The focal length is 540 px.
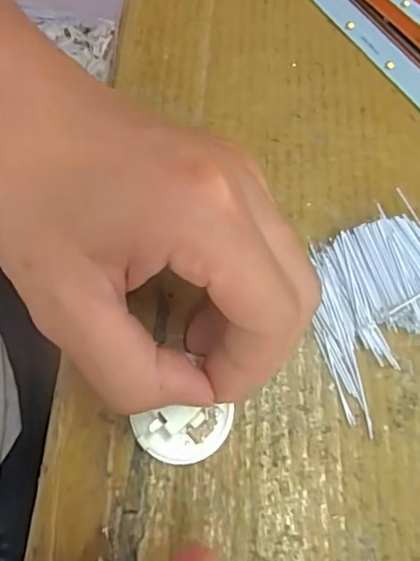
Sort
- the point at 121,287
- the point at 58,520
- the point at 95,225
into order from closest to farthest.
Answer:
1. the point at 95,225
2. the point at 121,287
3. the point at 58,520

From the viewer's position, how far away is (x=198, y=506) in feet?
0.69

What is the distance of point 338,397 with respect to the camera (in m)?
0.22

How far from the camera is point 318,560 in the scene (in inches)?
8.07

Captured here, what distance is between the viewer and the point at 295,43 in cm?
27.9

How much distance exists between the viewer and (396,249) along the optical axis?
22.6 cm

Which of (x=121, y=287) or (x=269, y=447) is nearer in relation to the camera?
(x=121, y=287)

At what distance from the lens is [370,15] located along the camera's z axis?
27.9cm

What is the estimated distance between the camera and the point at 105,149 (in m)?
0.15

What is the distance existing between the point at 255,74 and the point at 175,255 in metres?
0.16

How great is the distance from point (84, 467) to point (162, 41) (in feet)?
0.68

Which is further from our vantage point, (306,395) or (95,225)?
(306,395)

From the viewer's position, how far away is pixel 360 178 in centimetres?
25.3

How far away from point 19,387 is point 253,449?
0.22 metres

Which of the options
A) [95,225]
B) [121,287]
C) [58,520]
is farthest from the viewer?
[58,520]

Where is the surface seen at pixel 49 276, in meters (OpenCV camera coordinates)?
(-0.047, -0.002, 0.160)

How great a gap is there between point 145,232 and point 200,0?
8.05 inches

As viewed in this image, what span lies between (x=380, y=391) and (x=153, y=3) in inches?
9.13

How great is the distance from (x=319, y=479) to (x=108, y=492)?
77 millimetres

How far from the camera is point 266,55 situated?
0.897 feet

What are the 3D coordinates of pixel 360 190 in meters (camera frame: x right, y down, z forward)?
(0.072, -0.044, 0.251)

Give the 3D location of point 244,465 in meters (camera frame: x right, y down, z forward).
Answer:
(0.013, 0.066, 0.213)
